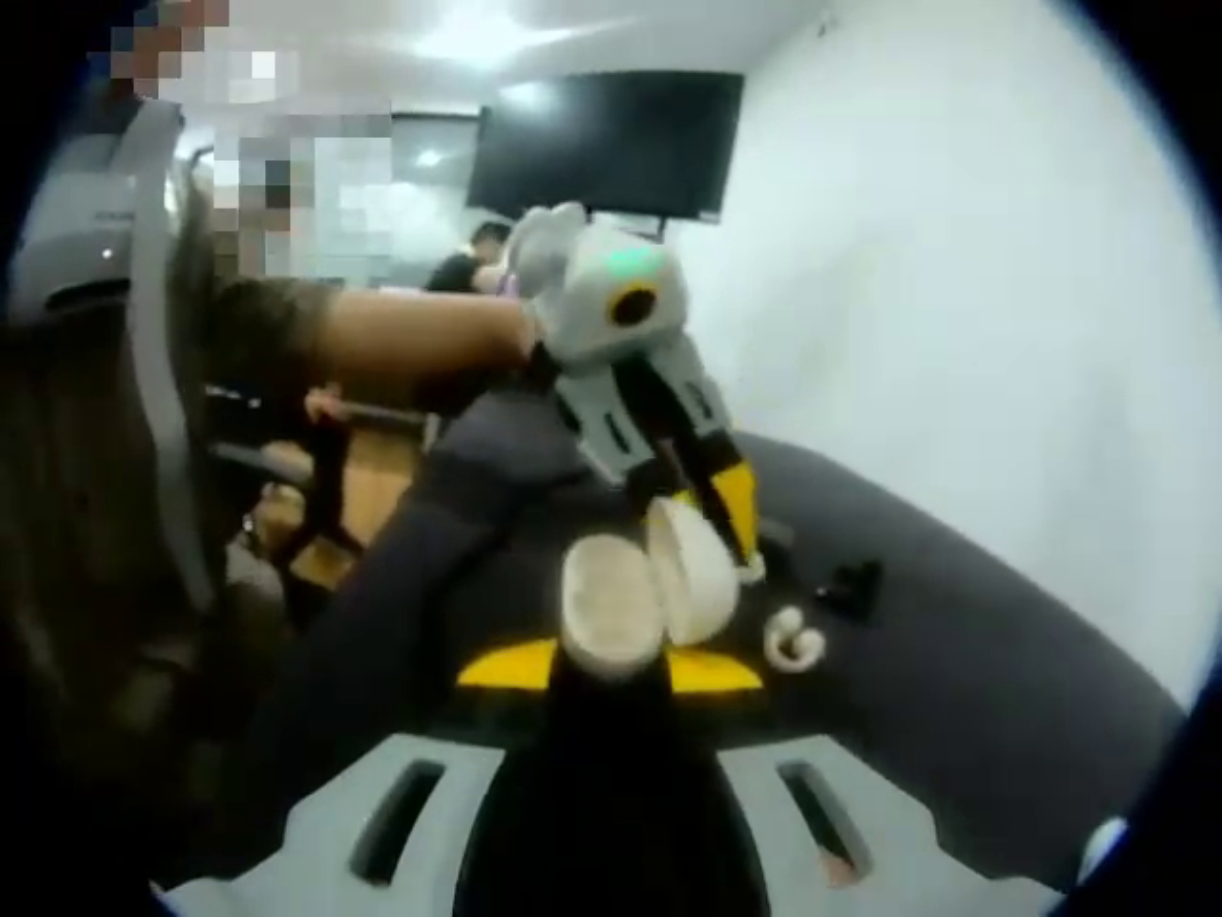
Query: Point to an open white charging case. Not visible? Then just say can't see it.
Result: 640,574
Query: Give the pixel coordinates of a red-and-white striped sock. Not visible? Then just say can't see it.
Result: can't see it
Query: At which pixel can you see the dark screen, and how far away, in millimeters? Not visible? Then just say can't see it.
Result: 602,144, 639 millimeters
